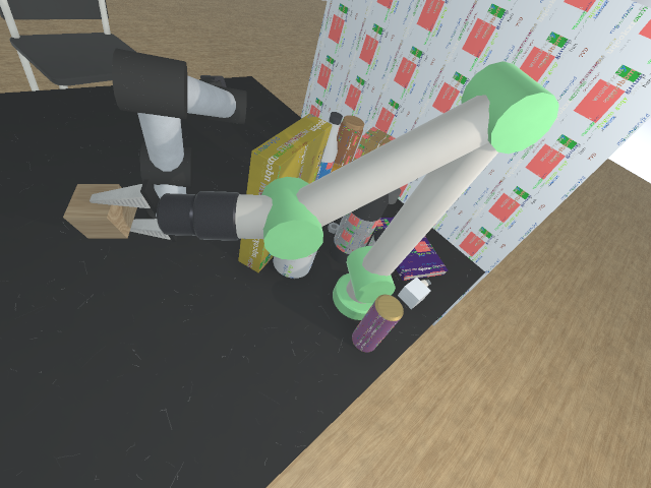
### how far apart the jar at (348, 138) and the point at (176, 153)
Give it in m.
Approximately 0.548 m.

### How far does the can at (377, 322) lie from the point of view of this shot (m)?
Approximately 0.572 m.

### Between the cube at (99, 214) and the jar at (348, 138), what's closest to the camera?
The cube.

### How far off is the point at (34, 348) from whoever took this picture (m)?
Approximately 0.506 m.

### What's the distance from my viewpoint to the block at (414, 293) (m)?
Approximately 0.736 m.

### Distance, the can at (377, 322) to the cube at (99, 214) (m)?
Approximately 0.441 m.

### Kindly provide the distance between the block at (414, 293) and the point at (417, 163). Give it in m.
Approximately 0.398 m.

